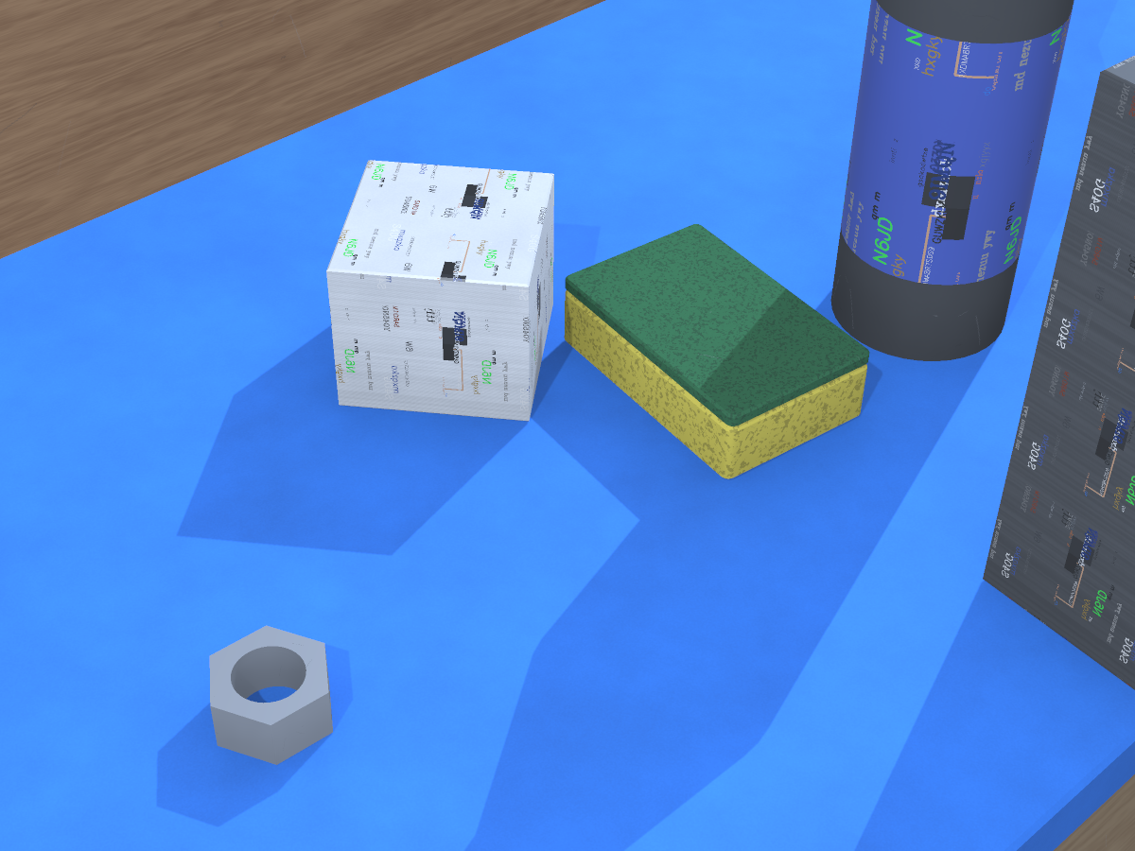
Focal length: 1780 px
Query: is the spot at pixel (1133, 86) behind the sponge located at (714, 349) depth-wise
(A) Yes
(B) No
Result: B
Query: How long would a straight line from the nut located at (273, 720) to the sponge located at (714, 349) be?
(A) 9.3 in
(B) 36.2 in
(C) 18.4 in
Result: A
Query: What's the z-distance of the box located at (443, 289) from the camera?
(A) 26.9 in
(B) 113.9 in
(C) 55.4 in
(D) 13.1 in
Result: A
Query: Looking at this photo, would you say the nut located at (273, 720) is nearer to the camera than the spot at pixel (856, 74)?
(A) No
(B) Yes
Result: B
Query: I'd like the distance from the camera to the spot at pixel (1100, 43).
(A) 8.3 in
(B) 38.2 in
(C) 13.8 in
(D) 23.0 in
Result: B
